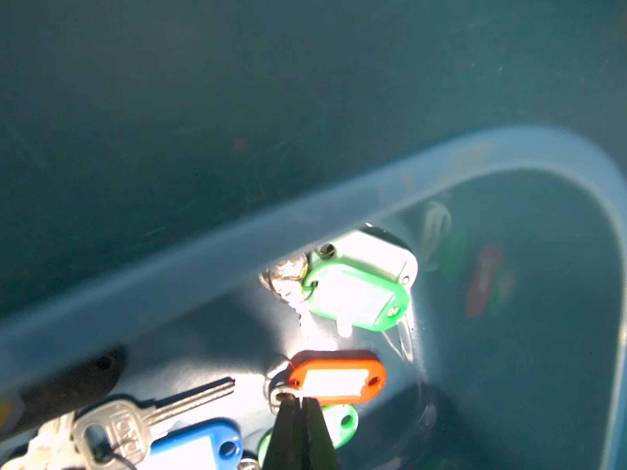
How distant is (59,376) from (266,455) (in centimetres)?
7.1

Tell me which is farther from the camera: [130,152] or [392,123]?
[392,123]

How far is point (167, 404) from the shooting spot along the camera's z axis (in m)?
0.09

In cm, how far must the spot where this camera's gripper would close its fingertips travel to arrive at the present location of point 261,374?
1.9

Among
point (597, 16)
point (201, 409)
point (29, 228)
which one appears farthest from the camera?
point (597, 16)

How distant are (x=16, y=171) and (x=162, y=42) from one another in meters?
0.05

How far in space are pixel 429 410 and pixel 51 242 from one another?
17.0 centimetres

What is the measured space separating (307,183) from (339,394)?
0.281 feet

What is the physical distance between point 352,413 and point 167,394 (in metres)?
0.08

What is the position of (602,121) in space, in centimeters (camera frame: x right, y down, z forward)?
(14.6, -5.4, 14.4)

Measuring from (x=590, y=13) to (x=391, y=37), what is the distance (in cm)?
10.0

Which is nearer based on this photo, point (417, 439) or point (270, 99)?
point (270, 99)

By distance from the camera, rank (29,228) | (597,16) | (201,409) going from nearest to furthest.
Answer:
(29,228)
(201,409)
(597,16)

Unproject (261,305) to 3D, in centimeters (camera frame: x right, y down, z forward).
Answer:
(-1.9, 2.5, 9.6)

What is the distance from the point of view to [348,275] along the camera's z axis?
98 millimetres

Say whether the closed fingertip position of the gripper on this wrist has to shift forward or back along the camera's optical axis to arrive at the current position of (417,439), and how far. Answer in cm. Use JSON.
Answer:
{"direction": "forward", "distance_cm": 4.5}

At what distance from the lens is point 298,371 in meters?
0.10

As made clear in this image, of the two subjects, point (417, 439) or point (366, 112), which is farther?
point (417, 439)

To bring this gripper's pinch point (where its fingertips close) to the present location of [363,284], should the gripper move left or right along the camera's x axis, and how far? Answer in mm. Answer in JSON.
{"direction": "right", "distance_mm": 24}

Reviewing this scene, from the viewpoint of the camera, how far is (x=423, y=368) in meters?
0.13

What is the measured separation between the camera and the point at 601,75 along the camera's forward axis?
13.6 centimetres

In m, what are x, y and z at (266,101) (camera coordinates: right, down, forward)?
(-0.016, -0.040, 0.087)

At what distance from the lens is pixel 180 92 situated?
0.256 ft

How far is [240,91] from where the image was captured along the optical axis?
83 millimetres

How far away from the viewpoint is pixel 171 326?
8.8 cm

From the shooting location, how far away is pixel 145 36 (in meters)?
0.07

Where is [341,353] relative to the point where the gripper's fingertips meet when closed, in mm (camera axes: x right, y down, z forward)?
(16, -7, 20)
